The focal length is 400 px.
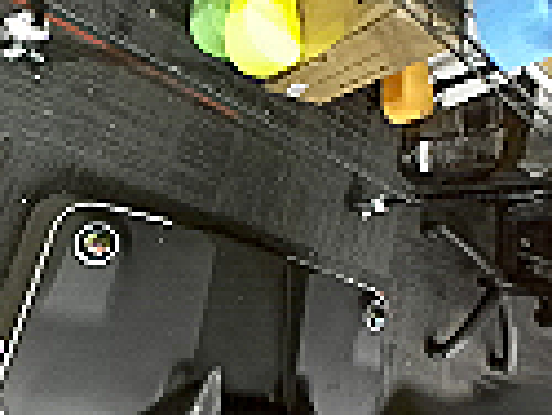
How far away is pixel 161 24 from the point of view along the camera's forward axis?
32.56 inches

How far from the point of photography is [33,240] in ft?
1.67

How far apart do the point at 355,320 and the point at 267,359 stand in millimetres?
198

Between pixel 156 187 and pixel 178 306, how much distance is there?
33.1 centimetres

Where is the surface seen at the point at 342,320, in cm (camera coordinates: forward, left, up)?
(73.1, -12.3, -20.9)

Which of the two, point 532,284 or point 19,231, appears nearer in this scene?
point 19,231

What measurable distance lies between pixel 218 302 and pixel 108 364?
7.52 inches

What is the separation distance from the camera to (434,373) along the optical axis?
51.51 inches

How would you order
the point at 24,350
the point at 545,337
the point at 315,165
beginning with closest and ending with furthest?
1. the point at 24,350
2. the point at 315,165
3. the point at 545,337

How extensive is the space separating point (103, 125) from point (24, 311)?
0.42 meters

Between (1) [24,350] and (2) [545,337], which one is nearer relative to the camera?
(1) [24,350]

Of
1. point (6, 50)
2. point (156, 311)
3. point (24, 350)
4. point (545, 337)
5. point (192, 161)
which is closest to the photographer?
point (24, 350)

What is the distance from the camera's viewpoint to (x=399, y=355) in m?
1.20

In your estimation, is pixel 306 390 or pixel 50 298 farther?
pixel 306 390

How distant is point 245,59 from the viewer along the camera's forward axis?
0.62 meters

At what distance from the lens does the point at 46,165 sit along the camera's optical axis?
2.286ft

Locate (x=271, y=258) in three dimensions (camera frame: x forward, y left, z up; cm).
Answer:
(71.8, 0.8, -9.3)

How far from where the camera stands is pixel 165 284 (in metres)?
0.55

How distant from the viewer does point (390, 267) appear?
1.21m

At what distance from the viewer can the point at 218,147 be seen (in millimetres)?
893

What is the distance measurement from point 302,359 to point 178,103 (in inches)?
22.43

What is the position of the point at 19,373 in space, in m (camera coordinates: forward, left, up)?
(0.427, 0.285, -0.184)
